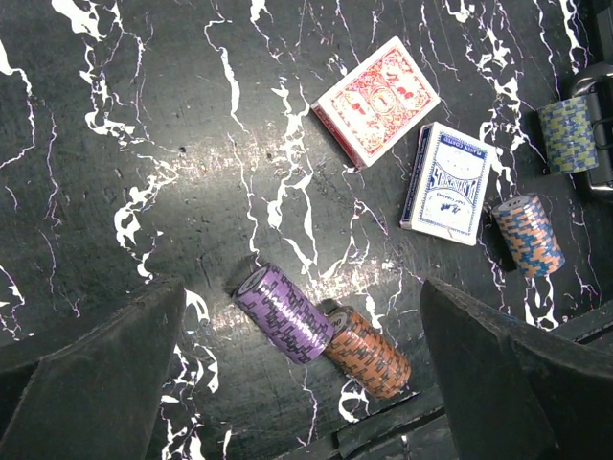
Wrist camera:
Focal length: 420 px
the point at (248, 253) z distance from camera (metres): 0.31
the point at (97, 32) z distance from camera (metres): 0.28
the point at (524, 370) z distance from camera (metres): 0.08
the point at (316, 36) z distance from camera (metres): 0.33
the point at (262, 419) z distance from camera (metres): 0.32
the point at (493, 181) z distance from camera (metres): 0.39
